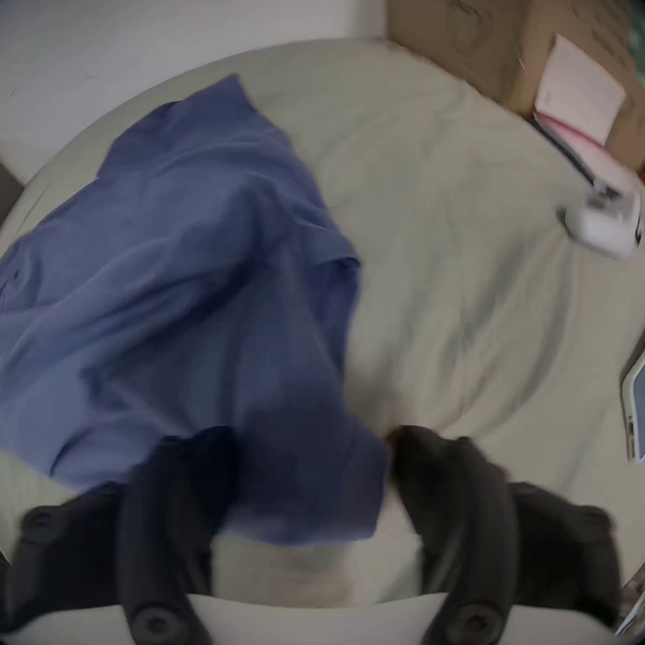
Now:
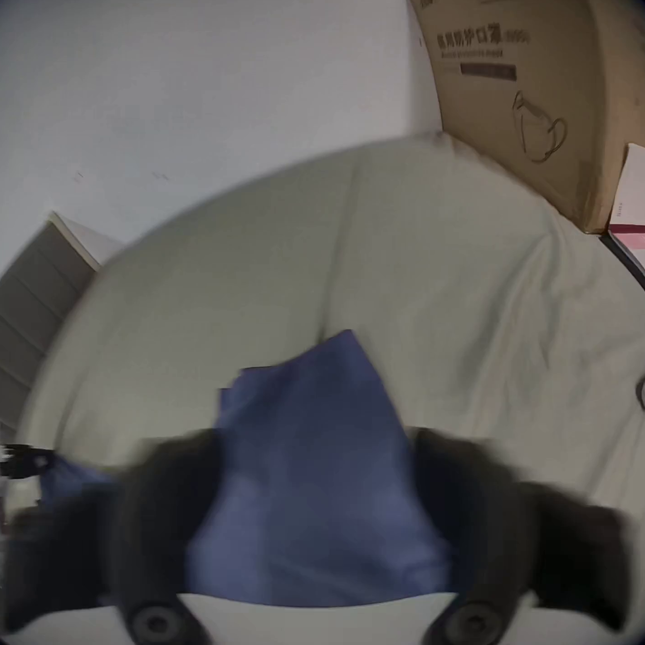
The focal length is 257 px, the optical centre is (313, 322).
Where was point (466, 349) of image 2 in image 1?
[326, 133]
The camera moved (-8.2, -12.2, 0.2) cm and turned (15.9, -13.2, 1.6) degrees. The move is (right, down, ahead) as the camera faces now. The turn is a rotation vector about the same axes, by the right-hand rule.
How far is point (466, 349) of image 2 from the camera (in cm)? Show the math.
Same point in image 1: (326, 133)
Lens distortion: too large to triangulate
Depth by eye ≈ 19.5 cm
